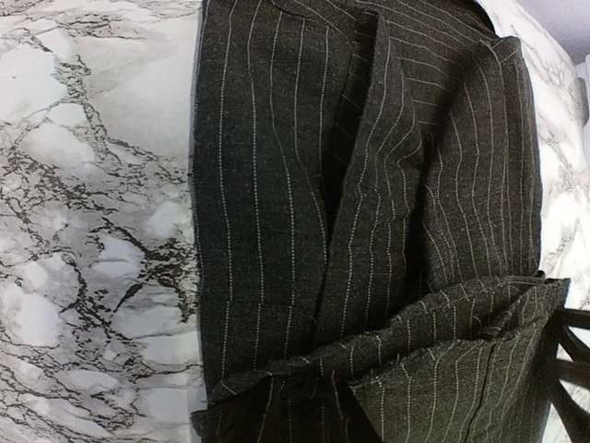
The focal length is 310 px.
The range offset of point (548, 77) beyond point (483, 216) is 0.097m.
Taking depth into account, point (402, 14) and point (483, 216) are 0.131m apart.
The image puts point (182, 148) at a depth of 0.112m.
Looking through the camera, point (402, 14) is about 0.154m away.
